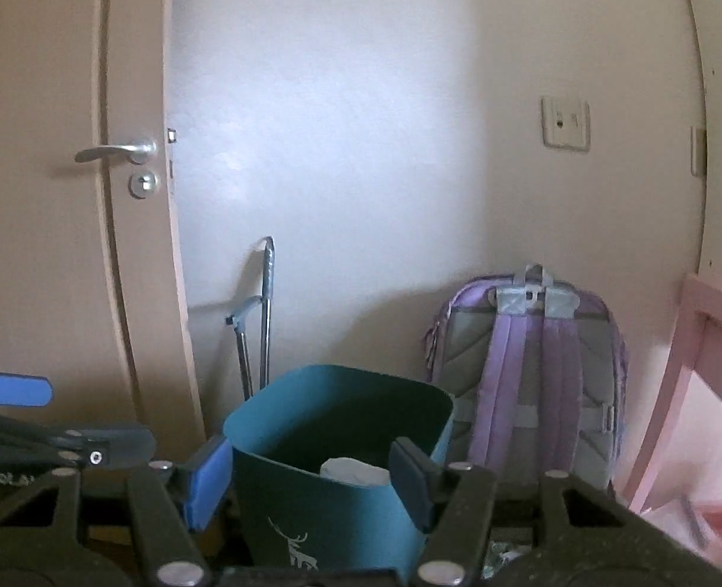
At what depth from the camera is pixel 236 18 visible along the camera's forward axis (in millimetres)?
688

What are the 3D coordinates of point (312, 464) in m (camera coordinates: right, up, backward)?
(-0.067, -0.244, -0.591)

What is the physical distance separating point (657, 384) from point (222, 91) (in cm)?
97.8

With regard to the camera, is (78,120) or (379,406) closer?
(379,406)

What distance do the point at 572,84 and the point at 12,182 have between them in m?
1.058

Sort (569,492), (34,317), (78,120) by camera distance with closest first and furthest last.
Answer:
1. (569,492)
2. (78,120)
3. (34,317)

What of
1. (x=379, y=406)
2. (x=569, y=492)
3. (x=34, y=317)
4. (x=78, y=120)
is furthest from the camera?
(x=34, y=317)

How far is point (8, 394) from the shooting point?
0.581 ft

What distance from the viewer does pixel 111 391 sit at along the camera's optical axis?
2.648ft

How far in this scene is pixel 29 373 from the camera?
786 millimetres

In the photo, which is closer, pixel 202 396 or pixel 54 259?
pixel 54 259

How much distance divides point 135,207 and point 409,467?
2.462ft

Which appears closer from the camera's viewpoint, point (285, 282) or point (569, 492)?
point (569, 492)

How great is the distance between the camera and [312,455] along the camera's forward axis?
587 mm

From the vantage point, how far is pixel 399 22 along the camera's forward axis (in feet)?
2.123

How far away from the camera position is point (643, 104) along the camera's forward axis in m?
0.583

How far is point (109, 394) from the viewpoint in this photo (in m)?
0.809

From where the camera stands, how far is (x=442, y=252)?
73.6 centimetres

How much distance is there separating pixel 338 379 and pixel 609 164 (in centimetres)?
56.3

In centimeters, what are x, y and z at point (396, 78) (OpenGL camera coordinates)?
(6.6, 36.2, -67.6)

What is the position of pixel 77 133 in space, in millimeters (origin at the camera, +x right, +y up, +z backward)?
(-513, 315, -655)

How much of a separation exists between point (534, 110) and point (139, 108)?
26.04 inches

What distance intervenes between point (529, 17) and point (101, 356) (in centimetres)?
103.2
